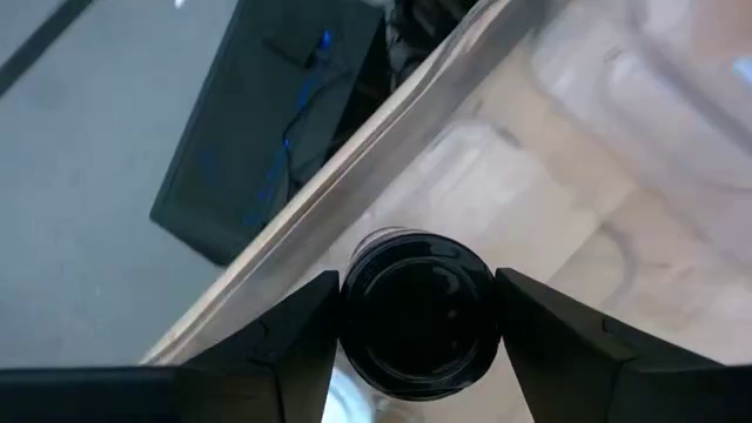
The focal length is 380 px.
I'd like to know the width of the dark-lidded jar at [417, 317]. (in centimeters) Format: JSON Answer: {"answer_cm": 4.1}
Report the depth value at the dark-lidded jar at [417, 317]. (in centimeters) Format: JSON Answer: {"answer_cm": 9.9}
